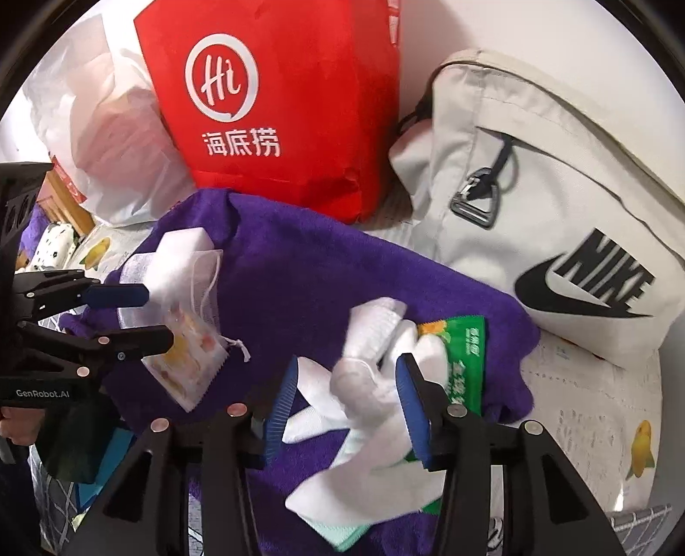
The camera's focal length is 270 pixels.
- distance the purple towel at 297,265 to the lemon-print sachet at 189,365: 11.9 cm
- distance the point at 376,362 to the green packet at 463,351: 5.6 cm
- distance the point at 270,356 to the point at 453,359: 12.3 cm
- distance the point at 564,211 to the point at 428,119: 13.3 cm
